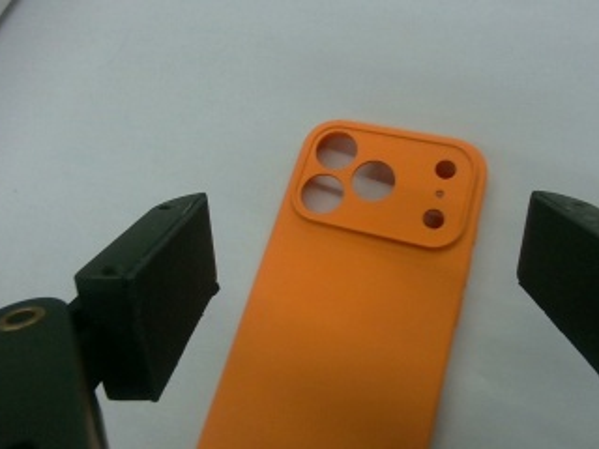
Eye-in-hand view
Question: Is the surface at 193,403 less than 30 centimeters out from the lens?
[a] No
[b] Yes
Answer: b

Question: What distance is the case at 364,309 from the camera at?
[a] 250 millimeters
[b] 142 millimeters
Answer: b

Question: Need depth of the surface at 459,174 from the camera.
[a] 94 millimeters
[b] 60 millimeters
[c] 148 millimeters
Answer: c

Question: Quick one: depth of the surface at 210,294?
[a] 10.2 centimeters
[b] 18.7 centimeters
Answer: a

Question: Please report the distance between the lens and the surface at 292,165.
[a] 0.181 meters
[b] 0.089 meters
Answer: a

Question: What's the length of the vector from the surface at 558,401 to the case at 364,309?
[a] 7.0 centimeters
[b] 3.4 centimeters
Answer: a

